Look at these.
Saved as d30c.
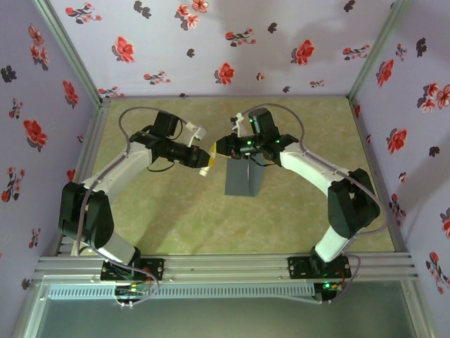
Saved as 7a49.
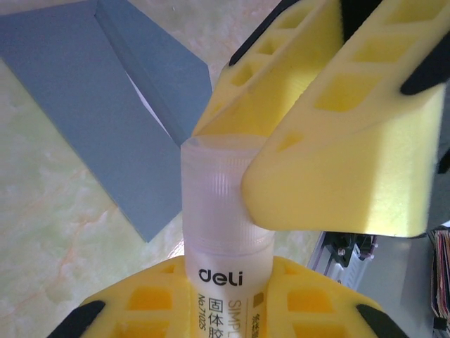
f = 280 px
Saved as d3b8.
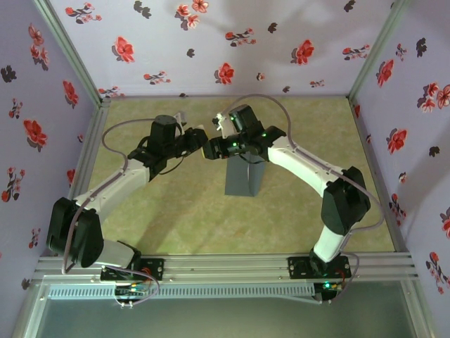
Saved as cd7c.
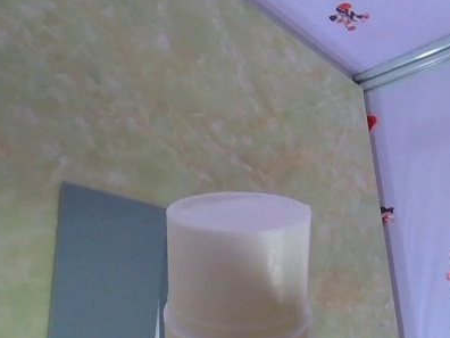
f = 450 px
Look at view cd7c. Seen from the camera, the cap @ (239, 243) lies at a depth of 6.0 cm.
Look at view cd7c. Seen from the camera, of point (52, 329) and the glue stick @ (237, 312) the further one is point (52, 329).
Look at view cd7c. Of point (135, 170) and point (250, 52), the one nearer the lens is point (135, 170).
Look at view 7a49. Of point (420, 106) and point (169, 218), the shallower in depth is point (420, 106).
